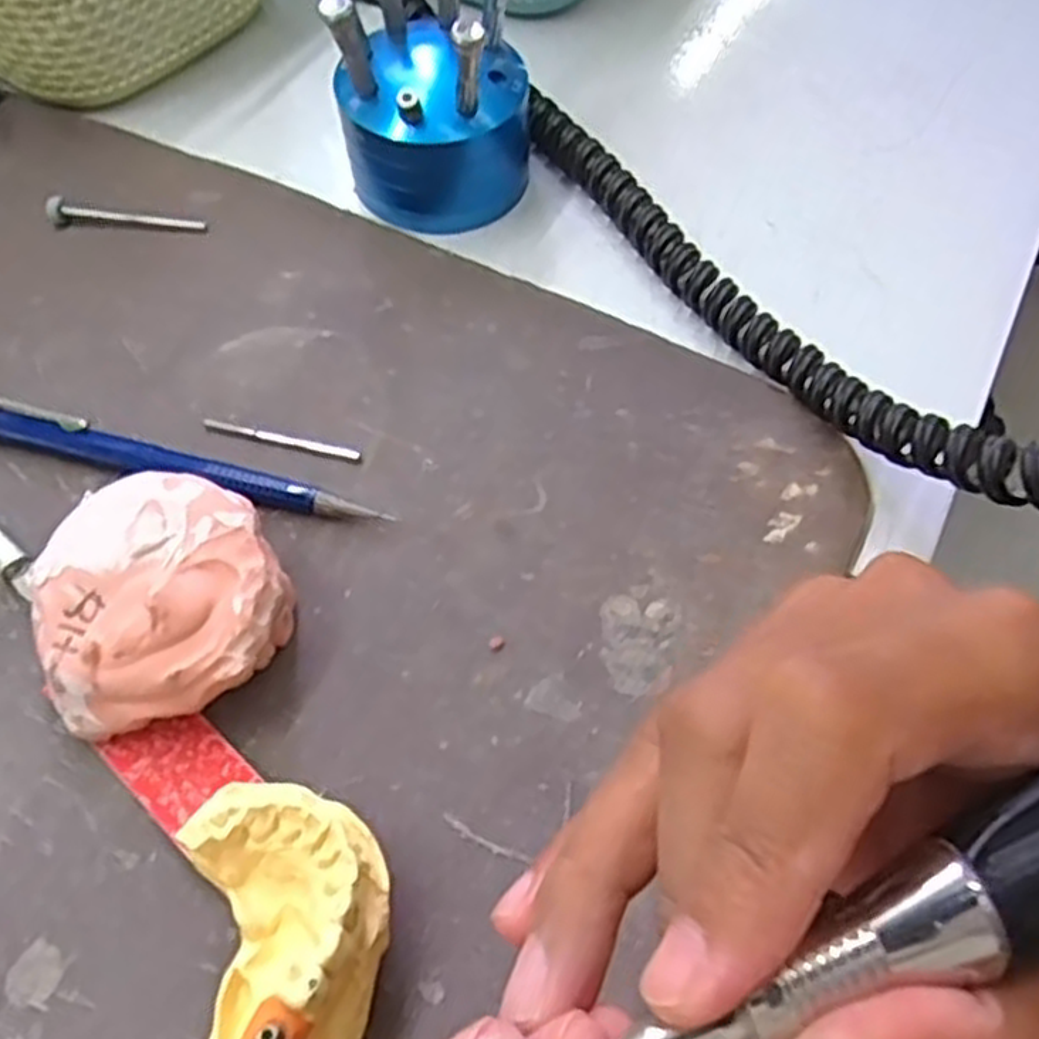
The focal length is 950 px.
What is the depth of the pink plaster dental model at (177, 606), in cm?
21.6
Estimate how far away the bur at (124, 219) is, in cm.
29.3
